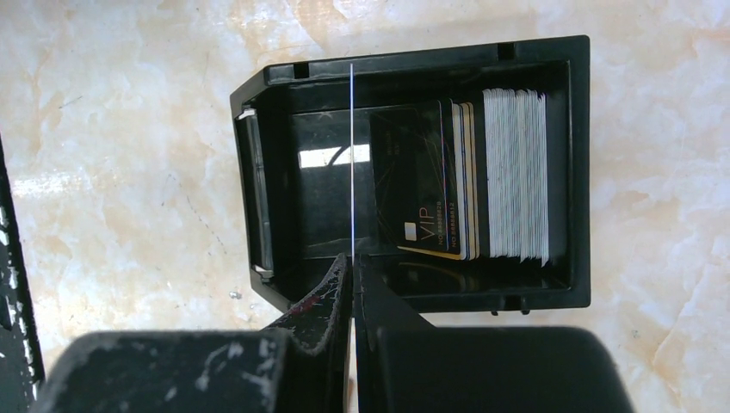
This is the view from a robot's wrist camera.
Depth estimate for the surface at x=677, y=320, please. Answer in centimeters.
Approximately 24.1 centimeters
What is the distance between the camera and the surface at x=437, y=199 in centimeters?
Approximately 21.2 centimeters
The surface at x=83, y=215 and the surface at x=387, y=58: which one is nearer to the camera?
The surface at x=387, y=58
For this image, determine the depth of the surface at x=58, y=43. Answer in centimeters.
Approximately 25.5 centimeters
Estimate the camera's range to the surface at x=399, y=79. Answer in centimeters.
Approximately 17.2 centimeters
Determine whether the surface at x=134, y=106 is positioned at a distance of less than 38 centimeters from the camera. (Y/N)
Y
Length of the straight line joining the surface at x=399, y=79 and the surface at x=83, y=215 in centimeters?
Approximately 25.2 centimeters
